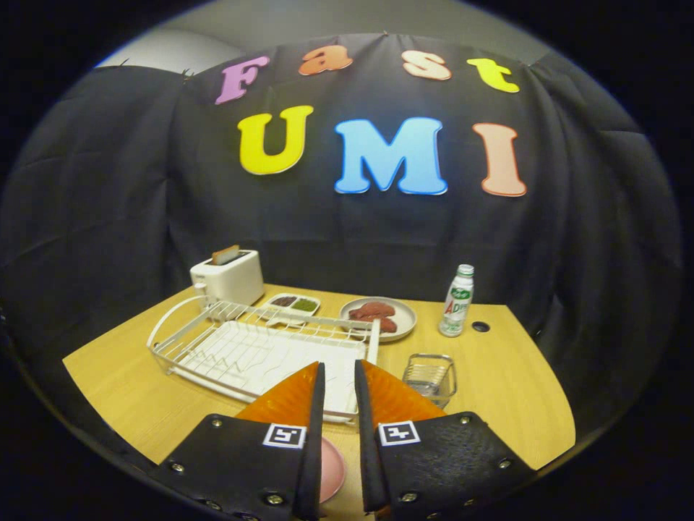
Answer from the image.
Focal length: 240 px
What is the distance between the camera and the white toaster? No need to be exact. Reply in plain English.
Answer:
About 22 in from the camera.
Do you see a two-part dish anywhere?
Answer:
yes
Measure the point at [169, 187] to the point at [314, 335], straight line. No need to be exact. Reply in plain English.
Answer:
Just about 38 in.
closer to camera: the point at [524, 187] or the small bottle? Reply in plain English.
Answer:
Going with the small bottle.
